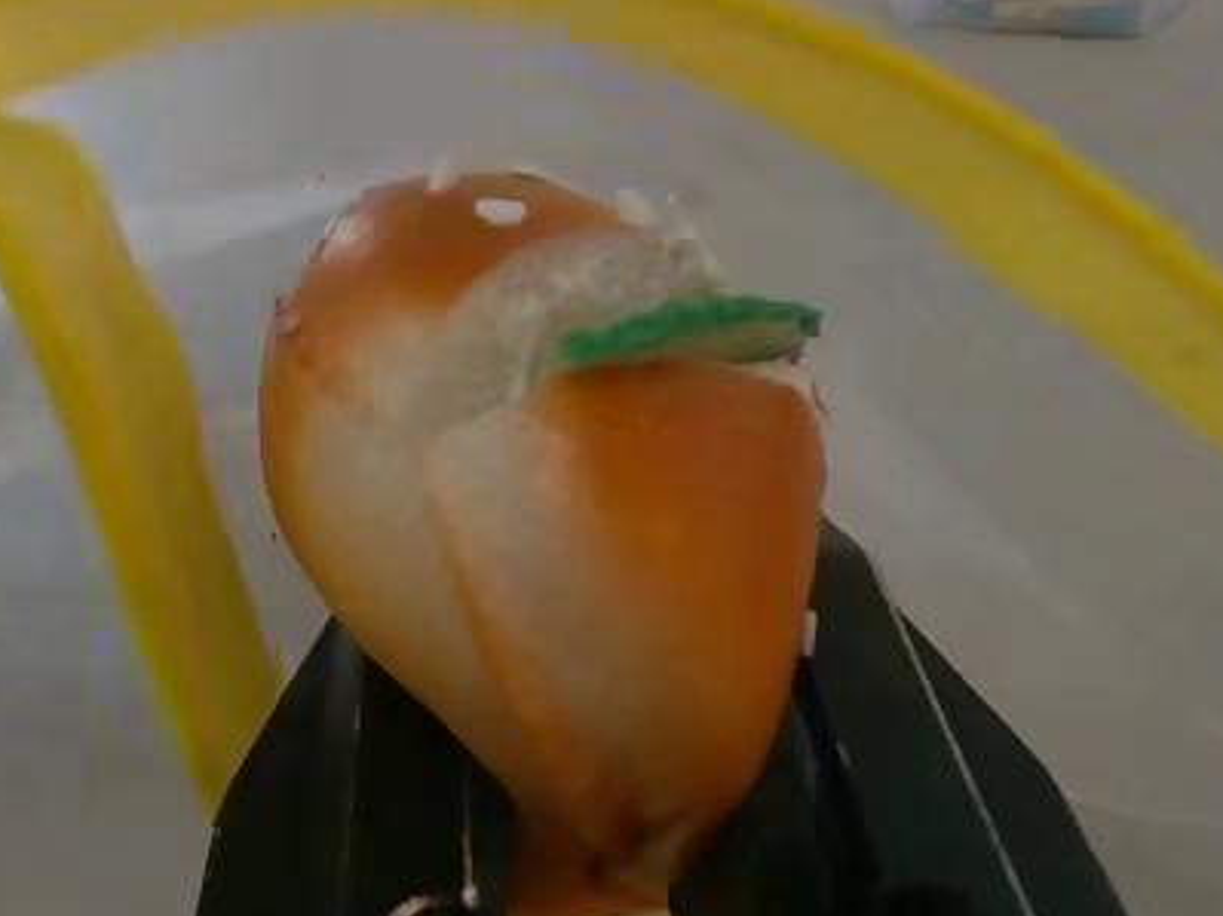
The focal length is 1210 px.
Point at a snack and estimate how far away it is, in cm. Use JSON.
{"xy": [544, 461], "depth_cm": 5.9}
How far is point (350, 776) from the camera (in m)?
0.060
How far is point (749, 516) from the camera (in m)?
0.062
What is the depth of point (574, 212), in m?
0.071
